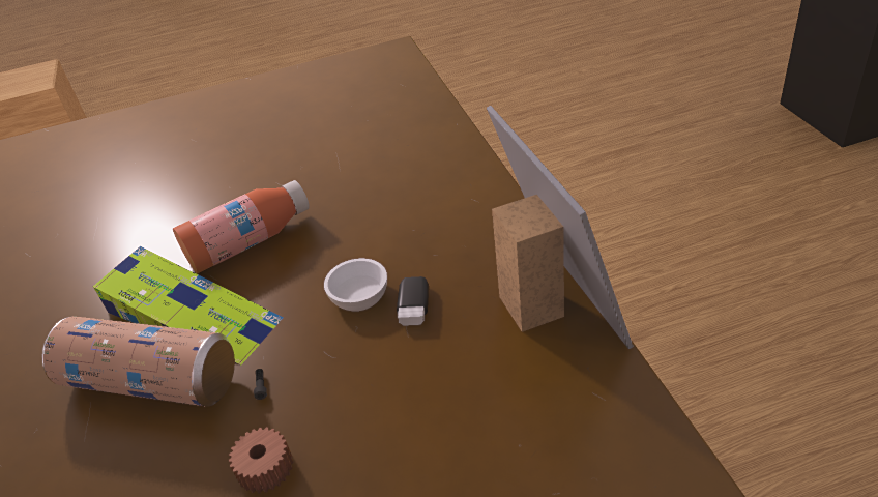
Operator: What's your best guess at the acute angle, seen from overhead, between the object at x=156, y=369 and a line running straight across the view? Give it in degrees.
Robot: 14
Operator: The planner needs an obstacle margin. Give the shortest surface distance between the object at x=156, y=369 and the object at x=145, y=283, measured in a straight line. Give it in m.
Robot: 0.01
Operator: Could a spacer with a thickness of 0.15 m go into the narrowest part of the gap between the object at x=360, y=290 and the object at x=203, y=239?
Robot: no
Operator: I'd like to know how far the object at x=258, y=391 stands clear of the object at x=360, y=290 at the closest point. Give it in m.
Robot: 0.08
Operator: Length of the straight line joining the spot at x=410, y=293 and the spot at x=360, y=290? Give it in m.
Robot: 0.05
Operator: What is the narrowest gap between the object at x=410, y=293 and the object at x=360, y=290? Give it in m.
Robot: 0.01
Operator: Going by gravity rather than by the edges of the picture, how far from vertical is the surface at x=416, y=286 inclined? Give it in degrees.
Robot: 89
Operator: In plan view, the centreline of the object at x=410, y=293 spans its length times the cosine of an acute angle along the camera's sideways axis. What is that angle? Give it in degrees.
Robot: 88
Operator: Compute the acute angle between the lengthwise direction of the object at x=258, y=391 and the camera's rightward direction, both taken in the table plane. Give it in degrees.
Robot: 78
